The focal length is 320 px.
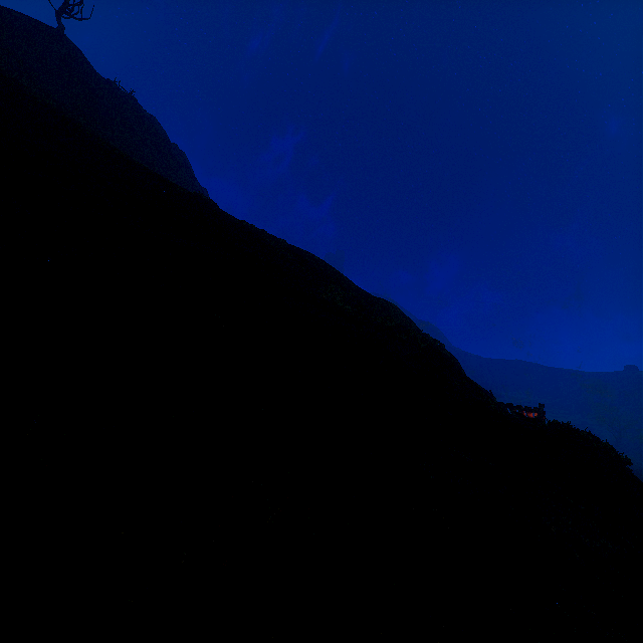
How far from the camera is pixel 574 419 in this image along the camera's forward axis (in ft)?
252

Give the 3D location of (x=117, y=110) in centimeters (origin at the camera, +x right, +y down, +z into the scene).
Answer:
(-1489, -1541, 2342)

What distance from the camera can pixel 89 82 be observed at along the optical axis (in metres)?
21.9

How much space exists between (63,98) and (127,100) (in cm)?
714

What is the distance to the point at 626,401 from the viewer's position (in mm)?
76688

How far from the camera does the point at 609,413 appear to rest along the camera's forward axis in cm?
7631

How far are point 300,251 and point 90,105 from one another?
19.4 m

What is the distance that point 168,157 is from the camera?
2783cm

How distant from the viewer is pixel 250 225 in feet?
41.9

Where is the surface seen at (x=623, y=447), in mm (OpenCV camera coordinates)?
(55962, 23372, 59594)

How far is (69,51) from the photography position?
70.8 feet

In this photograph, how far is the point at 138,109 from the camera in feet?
86.8

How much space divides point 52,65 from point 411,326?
89.7 ft

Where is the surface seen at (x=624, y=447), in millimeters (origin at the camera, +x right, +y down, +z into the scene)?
(56119, 23360, 59562)

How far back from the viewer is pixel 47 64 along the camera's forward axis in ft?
65.8
